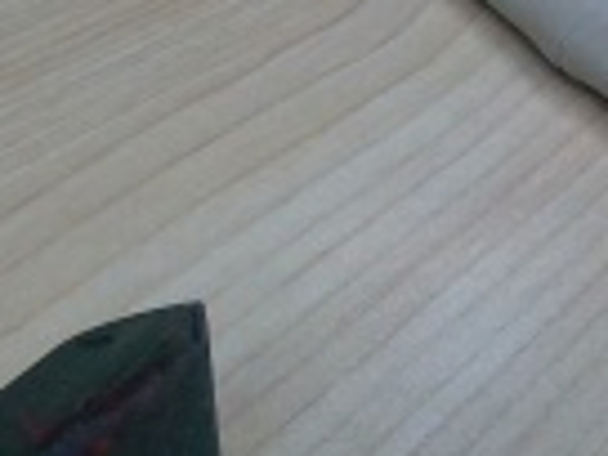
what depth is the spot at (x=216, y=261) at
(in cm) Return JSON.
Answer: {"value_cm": 14.5}
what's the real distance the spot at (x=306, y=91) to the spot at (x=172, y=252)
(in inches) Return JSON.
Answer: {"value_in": 1.5}
